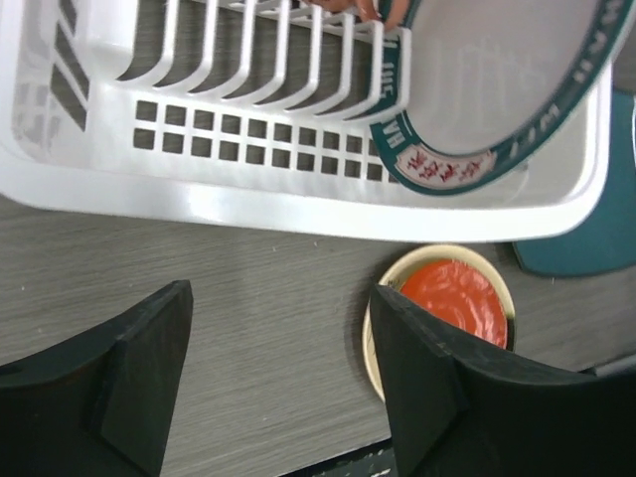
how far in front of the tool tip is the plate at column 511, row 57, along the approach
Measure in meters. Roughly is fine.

0.15 meters along the approach axis.

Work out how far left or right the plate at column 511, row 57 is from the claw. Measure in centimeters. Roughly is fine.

Roughly 13 centimeters right for the plate at column 511, row 57.

